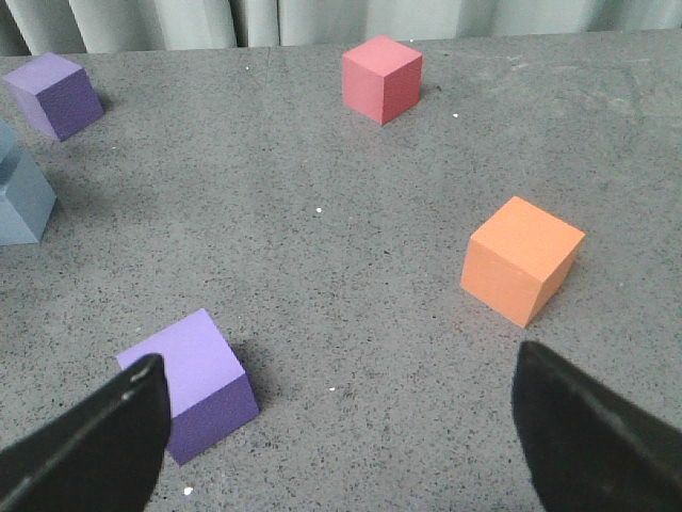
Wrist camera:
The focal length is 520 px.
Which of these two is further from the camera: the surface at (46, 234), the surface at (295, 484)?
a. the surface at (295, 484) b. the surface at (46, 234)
b.
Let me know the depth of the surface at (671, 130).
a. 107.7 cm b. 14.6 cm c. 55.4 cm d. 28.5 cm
c.
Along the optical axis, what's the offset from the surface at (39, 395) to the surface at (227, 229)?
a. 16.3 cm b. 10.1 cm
b.
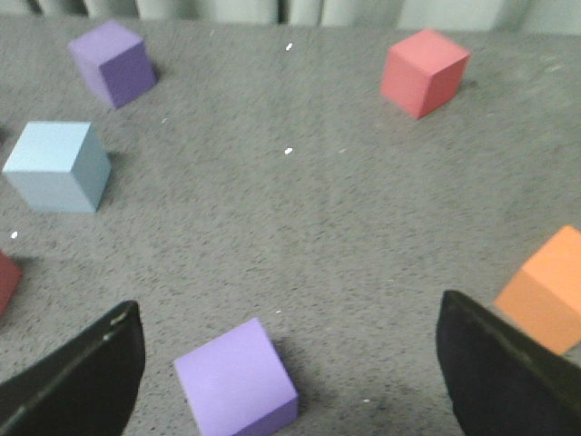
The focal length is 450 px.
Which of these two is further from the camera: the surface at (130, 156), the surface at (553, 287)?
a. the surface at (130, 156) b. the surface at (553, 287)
a.
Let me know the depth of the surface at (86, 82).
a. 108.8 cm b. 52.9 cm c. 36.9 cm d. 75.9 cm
b.
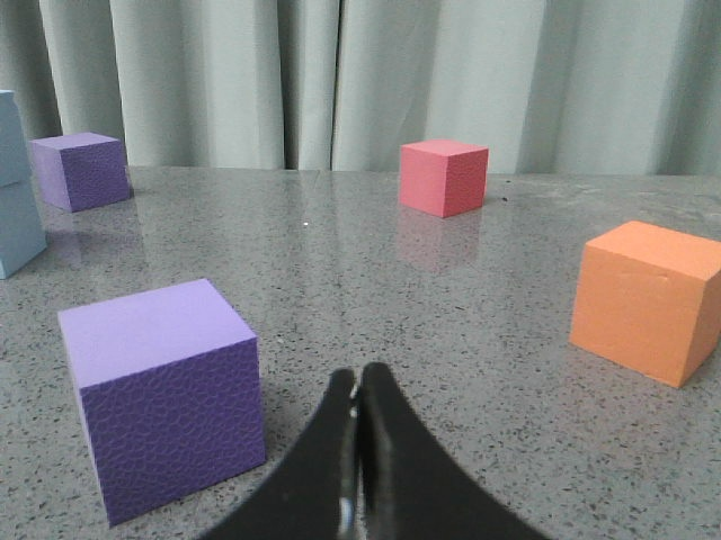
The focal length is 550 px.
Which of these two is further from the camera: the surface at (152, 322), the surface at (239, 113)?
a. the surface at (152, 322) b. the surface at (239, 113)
b.
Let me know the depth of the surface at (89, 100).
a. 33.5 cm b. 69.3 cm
b.
